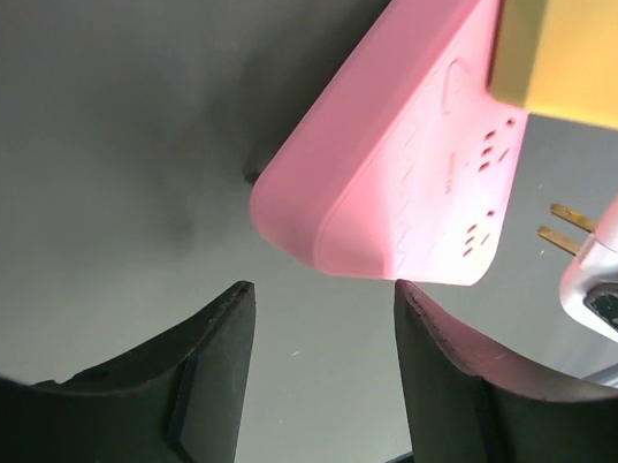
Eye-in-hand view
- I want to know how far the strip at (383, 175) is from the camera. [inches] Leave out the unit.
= 5
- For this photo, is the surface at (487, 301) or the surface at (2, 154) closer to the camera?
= surface at (2, 154)
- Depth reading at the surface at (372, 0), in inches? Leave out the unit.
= 6
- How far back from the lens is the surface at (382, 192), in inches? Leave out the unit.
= 5
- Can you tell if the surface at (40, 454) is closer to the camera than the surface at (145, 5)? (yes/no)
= yes
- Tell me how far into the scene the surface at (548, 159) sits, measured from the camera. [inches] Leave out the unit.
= 10
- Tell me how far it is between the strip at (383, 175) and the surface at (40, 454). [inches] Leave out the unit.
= 4
